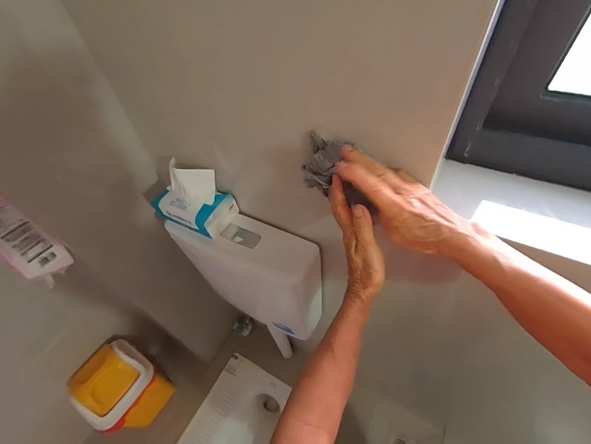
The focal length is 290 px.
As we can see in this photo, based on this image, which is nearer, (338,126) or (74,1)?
(74,1)

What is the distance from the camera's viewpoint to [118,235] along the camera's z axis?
0.794 meters

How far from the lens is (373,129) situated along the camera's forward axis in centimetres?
65.7

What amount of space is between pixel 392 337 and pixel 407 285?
0.729 ft

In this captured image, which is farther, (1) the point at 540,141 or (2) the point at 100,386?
(2) the point at 100,386

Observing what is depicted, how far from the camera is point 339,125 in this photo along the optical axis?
68.8cm

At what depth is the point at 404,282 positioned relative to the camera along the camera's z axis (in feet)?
4.043

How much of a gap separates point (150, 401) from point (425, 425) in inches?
39.45

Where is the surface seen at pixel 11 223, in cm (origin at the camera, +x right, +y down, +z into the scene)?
(-53.3, 0.2, 54.2)

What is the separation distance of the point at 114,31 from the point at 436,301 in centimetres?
130.8

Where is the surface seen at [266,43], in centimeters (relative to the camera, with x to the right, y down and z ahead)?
(-6.1, -38.0, 61.4)

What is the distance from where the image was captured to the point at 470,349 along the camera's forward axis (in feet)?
3.653

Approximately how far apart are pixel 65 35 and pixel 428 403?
4.815 feet

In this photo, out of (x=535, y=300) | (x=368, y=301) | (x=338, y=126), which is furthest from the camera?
(x=338, y=126)

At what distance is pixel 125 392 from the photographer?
3.132 ft

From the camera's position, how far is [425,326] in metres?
1.185

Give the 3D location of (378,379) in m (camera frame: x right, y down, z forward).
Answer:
(0.330, 0.626, 1.152)

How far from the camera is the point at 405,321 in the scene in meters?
1.209

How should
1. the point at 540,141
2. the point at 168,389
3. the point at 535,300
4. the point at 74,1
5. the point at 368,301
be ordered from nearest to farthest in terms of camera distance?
the point at 535,300 < the point at 368,301 < the point at 540,141 < the point at 74,1 < the point at 168,389

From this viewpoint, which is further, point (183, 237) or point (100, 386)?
point (100, 386)

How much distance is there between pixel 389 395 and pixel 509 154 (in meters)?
1.048

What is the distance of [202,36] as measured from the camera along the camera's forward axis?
59.1 centimetres

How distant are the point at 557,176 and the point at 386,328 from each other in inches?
37.61
